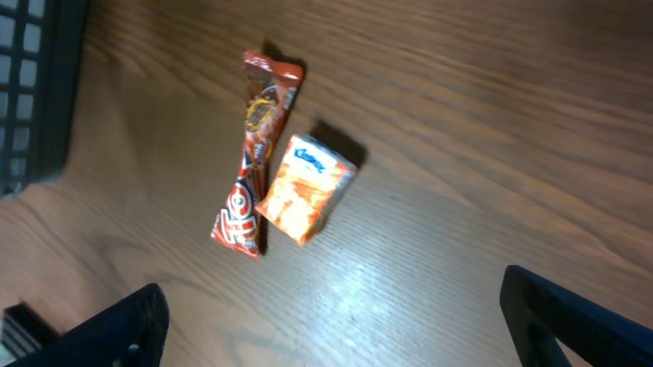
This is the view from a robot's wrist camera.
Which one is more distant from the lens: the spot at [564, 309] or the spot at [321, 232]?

the spot at [321, 232]

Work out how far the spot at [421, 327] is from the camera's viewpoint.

10.0 inches

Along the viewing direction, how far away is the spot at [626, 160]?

7.7 inches

